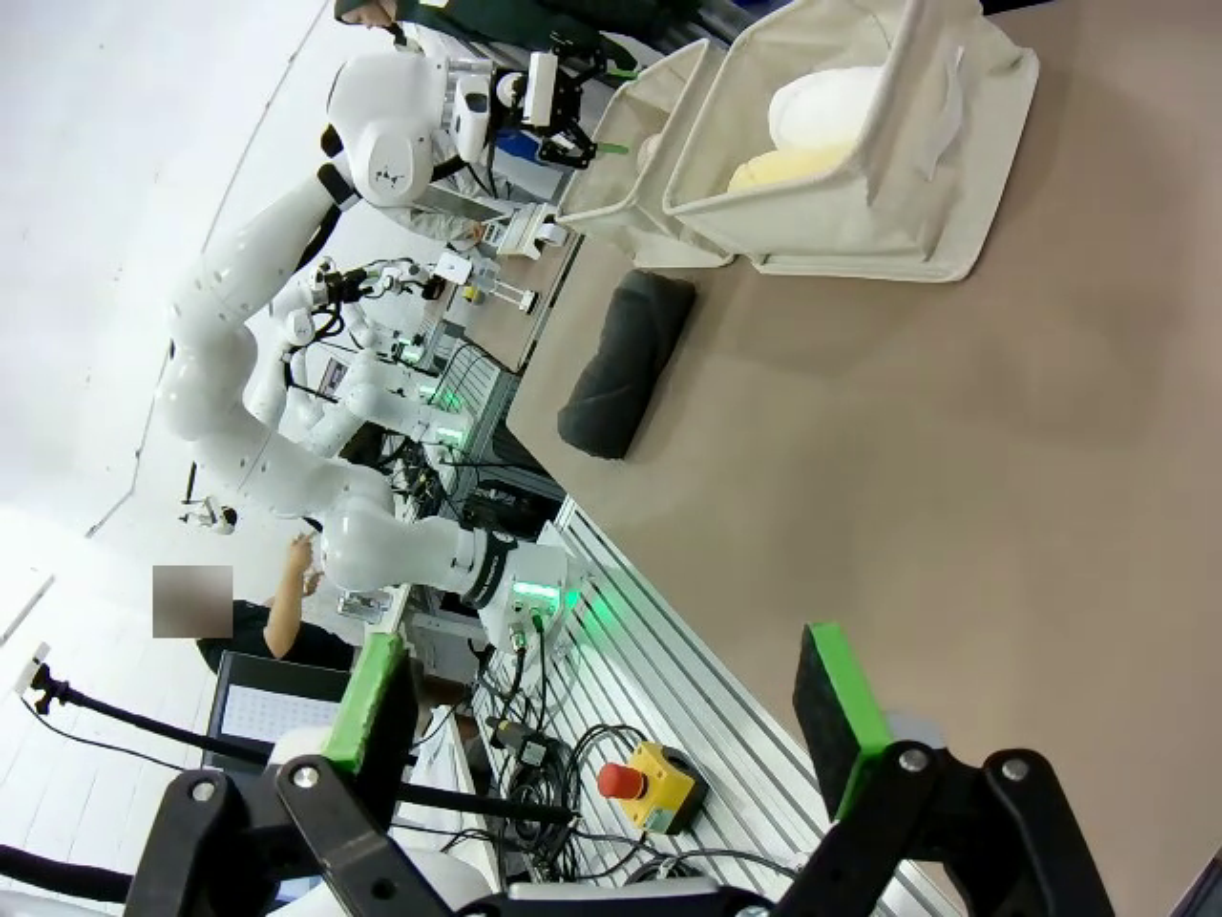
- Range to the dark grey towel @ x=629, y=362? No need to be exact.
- ~73 cm.
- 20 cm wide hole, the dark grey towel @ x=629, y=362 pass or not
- Yep.
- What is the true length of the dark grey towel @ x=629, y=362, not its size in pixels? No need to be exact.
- ~21 cm.
